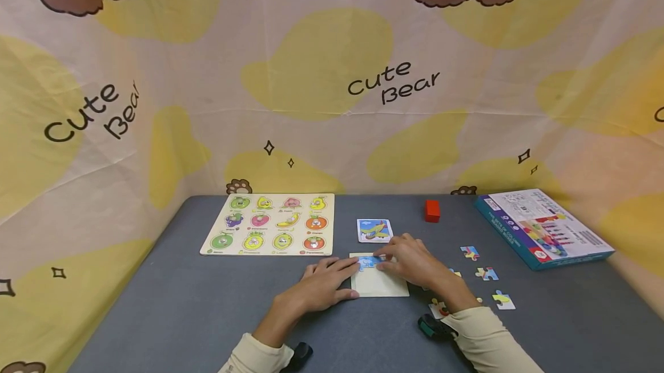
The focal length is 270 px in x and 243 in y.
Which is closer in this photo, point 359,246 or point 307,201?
point 359,246

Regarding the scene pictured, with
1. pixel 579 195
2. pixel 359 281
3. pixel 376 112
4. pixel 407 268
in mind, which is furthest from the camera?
pixel 579 195

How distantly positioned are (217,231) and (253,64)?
1.411 feet

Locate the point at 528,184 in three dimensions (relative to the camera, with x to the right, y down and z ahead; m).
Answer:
(0.529, -0.007, 0.728)

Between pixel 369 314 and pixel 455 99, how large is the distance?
52.4cm

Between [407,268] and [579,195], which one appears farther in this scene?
[579,195]

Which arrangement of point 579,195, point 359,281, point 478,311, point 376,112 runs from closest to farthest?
point 478,311 → point 359,281 → point 376,112 → point 579,195

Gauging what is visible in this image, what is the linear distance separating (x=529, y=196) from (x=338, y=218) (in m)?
0.50

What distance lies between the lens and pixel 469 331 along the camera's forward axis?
39.2cm

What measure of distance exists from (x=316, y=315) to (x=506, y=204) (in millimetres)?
543

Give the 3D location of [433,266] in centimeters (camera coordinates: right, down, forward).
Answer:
(17.7, 15.5, 46.7)

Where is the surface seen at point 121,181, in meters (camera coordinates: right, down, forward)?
(-0.387, -0.010, 0.495)

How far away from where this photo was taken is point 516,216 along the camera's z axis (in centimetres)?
63.8

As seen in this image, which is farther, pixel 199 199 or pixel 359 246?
pixel 199 199

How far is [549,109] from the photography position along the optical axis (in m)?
0.61

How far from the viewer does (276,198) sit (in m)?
0.76

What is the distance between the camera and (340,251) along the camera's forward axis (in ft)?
1.99

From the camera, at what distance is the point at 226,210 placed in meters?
0.72

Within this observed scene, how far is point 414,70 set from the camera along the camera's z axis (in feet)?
1.79

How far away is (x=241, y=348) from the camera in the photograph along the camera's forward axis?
0.38m

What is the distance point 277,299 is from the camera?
0.43 metres

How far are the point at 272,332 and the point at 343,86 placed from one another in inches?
20.06

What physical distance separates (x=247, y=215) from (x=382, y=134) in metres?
0.41
